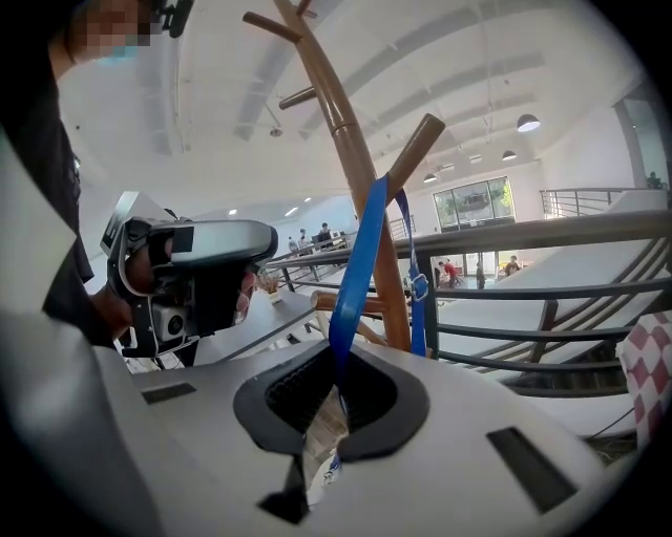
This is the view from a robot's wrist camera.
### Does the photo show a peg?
Yes

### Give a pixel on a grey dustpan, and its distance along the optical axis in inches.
No grey dustpan in view

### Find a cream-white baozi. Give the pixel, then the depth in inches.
Cream-white baozi not found

